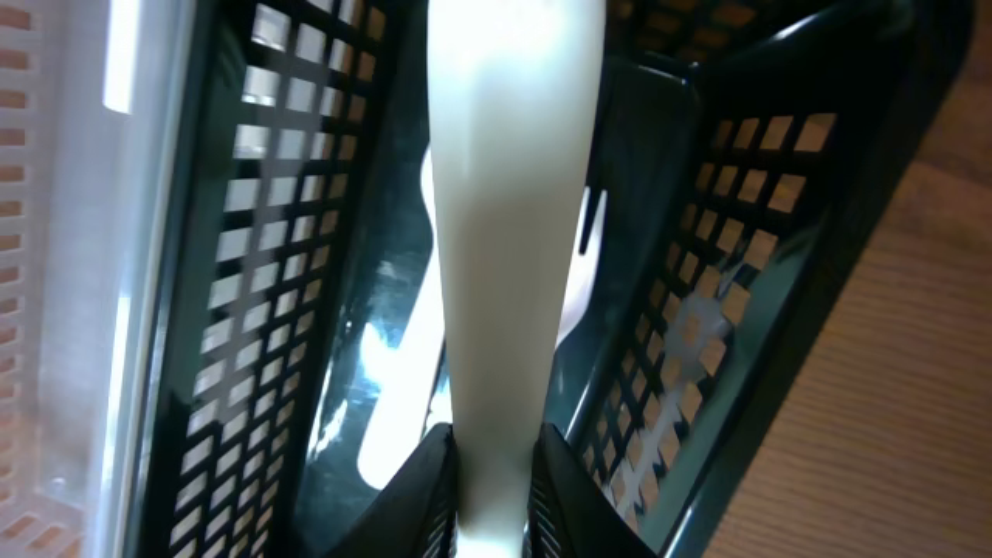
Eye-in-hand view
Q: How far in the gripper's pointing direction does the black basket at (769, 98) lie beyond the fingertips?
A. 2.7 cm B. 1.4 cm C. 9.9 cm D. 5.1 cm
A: D.
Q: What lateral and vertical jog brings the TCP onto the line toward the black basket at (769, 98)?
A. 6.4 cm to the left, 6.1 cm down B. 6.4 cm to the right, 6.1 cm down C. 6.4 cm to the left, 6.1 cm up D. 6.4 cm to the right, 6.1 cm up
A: D.
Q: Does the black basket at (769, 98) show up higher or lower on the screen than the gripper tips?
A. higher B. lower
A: A.
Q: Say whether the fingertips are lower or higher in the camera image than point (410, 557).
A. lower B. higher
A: B.
